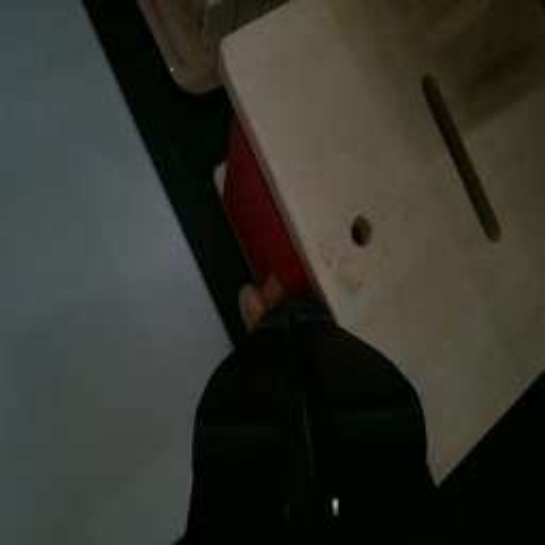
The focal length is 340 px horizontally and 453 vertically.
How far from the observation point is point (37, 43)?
0.210 metres

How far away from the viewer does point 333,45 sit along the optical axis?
0.424ft

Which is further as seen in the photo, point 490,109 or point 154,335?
point 154,335

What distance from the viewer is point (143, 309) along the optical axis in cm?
20.1

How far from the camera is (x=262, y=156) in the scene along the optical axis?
0.119 m

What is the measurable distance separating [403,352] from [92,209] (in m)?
0.186

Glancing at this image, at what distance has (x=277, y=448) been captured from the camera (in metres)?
0.071

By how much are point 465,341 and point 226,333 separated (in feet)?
0.429

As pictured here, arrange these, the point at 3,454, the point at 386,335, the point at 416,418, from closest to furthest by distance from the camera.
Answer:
the point at 416,418 < the point at 386,335 < the point at 3,454

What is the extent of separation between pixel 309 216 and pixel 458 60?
0.086m

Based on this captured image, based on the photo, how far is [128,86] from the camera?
21.8 centimetres

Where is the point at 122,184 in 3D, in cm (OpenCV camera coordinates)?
(-9.6, -4.1, 20.9)

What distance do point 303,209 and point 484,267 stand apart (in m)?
0.077

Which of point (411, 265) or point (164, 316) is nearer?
point (411, 265)

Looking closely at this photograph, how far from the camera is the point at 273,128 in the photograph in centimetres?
12.0

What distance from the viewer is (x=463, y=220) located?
5.26 inches

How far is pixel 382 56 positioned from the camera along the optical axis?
133mm

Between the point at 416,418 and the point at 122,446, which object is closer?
the point at 416,418

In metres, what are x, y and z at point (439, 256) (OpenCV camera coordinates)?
(0.064, -0.004, 0.130)

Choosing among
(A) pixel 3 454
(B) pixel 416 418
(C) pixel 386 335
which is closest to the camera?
(B) pixel 416 418

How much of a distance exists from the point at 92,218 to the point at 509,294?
22.0 cm

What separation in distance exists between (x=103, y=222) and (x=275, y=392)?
16.9 cm

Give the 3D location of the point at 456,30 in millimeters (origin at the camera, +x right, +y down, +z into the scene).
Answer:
(78, -77, 142)
